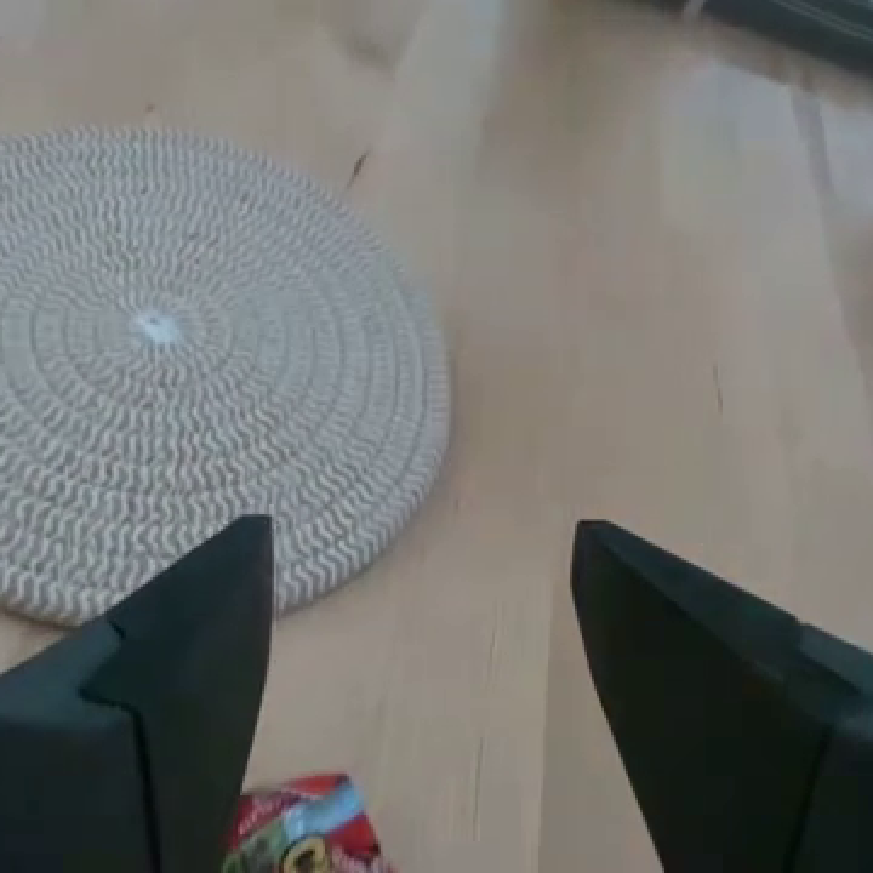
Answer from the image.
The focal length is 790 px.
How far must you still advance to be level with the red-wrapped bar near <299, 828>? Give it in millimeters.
about 34mm
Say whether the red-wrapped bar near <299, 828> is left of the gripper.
yes
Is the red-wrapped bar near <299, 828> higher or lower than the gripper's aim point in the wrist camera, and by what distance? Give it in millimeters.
down: 84mm
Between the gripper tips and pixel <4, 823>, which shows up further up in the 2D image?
the gripper tips
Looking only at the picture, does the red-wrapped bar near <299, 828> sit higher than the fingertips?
no
